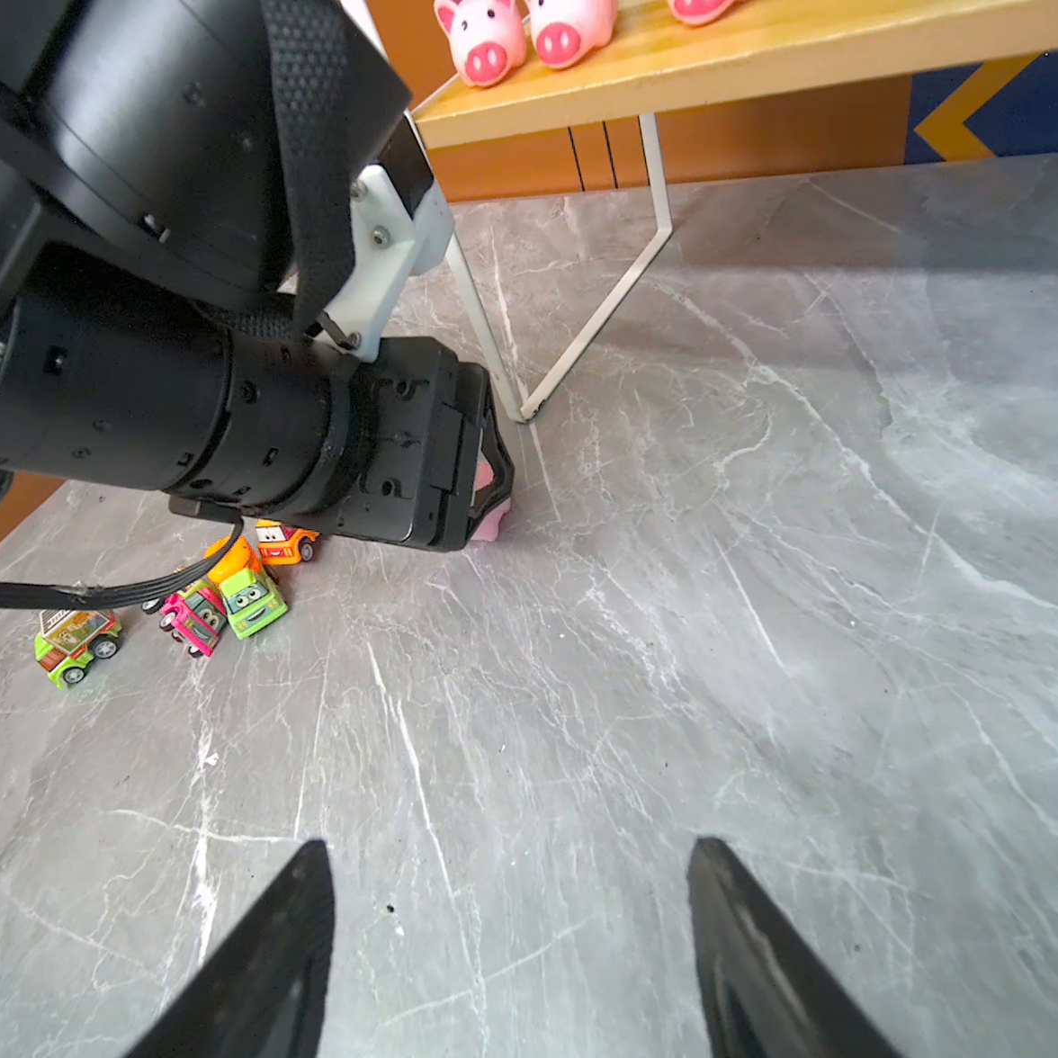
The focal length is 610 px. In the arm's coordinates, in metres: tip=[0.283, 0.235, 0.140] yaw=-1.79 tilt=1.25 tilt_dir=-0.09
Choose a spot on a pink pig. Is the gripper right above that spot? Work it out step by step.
Pink pig: pixel (491, 61)
Spot straight below the gripper: (653, 997)
Gap right in the picture ≈ 0.011 m, ignoring height (the point only appears left of the landing spot because of the viewpoint)
Gap up in the picture ≈ 0.268 m
Picture right, in the arm's axes = (cos(yaw), sin(yaw)) = (cos(-1.79), sin(-1.79)) = (-0.217, -0.976)
Picture up, in the arm's axes = (-sin(yaw), cos(yaw)) = (0.976, -0.217)
Move = gap right * picture right + gap up * picture up = 0.011 * (-0.217, -0.976) + 0.268 * (0.976, -0.217) = (0.259, -0.069) m
New position = tip + move = (0.283, 0.235) + (0.259, -0.069) = (0.542, 0.166) m
Distance to move = sqrt(0.259^2 + (-0.069)^2) = 0.268 m
Lined up (within 0.02 m)? 0.268 >= 0.02, so no
